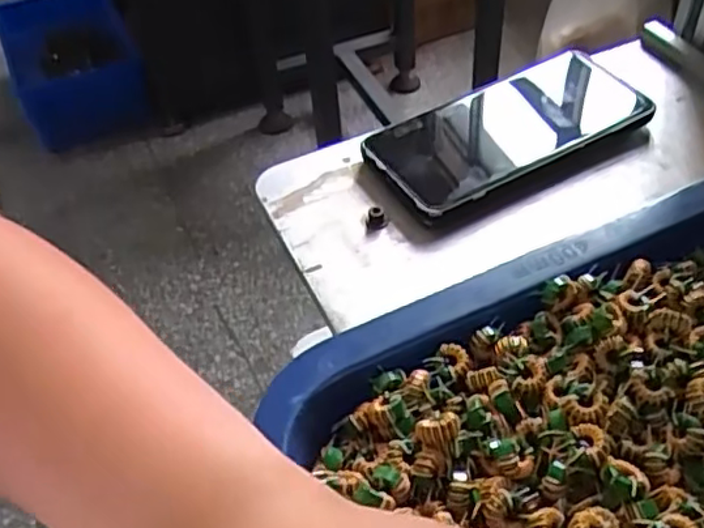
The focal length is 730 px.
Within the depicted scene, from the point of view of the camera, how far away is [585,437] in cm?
24.6

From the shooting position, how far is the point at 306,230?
0.39 m

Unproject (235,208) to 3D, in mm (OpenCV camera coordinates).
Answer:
(-270, -129, 1721)

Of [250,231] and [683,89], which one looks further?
[250,231]

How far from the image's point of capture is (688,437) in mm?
248

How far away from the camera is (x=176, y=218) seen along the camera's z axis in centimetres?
169.5

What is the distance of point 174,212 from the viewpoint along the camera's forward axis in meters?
1.73

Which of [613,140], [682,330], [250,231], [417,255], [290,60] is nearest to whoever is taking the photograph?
[682,330]

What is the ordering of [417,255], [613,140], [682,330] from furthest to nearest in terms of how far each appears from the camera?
[613,140] > [417,255] > [682,330]

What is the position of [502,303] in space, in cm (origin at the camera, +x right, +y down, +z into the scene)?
(6.2, 1.6, 29.8)

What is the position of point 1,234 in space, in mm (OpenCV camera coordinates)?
(-134, -11, 287)

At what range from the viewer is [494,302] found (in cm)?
29.9

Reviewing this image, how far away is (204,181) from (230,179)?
0.06 metres

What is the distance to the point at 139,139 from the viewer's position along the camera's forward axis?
1.95m

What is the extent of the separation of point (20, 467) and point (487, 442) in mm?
153

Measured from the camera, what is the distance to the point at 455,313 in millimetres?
295

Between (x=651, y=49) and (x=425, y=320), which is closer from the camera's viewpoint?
(x=425, y=320)

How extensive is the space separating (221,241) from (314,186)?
120.8 centimetres

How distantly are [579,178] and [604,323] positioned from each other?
0.14m

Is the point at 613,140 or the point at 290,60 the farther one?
the point at 290,60

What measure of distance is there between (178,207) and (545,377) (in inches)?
61.62

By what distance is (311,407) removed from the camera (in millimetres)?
275

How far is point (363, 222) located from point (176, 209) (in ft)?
4.65
